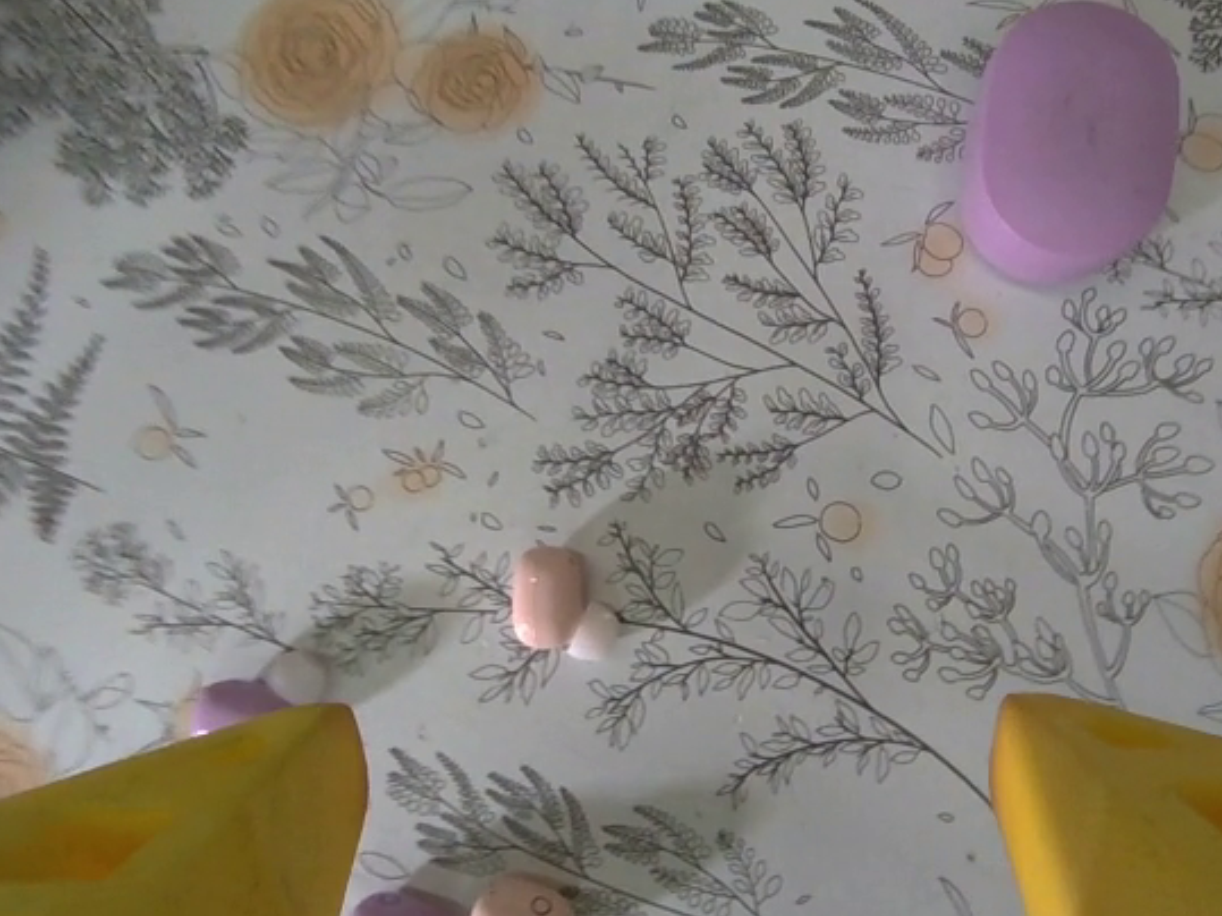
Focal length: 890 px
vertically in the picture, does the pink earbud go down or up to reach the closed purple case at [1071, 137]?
up
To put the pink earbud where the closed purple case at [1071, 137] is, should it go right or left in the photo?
right
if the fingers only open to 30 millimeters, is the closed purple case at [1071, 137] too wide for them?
yes
